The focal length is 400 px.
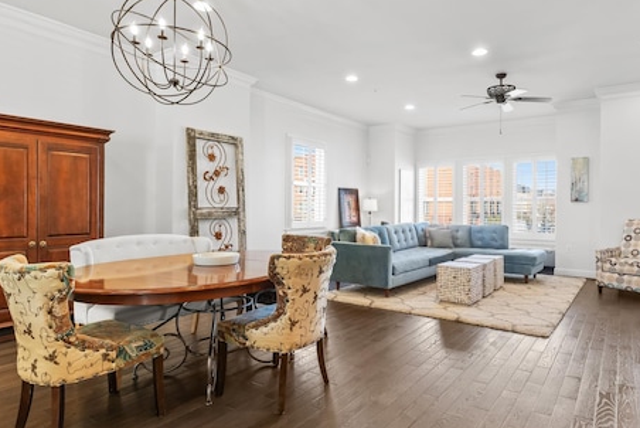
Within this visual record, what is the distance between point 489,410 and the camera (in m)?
2.40

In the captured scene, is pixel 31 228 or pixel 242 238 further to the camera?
pixel 242 238

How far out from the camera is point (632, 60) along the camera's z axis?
14.7 feet

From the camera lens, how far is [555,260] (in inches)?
268

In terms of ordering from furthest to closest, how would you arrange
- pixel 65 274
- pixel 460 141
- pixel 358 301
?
pixel 460 141 > pixel 358 301 > pixel 65 274

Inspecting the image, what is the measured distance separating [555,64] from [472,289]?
3.05 metres

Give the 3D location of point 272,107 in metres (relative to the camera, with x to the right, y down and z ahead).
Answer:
(-0.74, -1.75, 6.59)

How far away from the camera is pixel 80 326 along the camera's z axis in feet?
8.90

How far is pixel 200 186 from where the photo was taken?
17.3 ft

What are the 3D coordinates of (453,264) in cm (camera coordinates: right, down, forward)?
(176, 65, 514)

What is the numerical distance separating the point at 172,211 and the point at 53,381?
121 inches

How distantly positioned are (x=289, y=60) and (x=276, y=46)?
45cm

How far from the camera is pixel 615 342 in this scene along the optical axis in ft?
11.3

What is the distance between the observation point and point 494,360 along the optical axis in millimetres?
3155

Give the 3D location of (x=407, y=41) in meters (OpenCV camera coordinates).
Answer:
(0.97, -1.90, 4.26)

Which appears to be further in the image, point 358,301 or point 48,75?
point 358,301

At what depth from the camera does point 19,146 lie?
3.74 m

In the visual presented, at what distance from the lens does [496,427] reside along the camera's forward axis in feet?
7.27

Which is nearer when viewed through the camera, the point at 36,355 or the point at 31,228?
the point at 36,355

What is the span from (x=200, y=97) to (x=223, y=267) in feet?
10.2

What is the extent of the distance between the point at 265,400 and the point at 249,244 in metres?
3.62

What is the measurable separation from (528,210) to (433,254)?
256 cm

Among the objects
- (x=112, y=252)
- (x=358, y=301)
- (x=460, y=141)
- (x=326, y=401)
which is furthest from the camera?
(x=460, y=141)
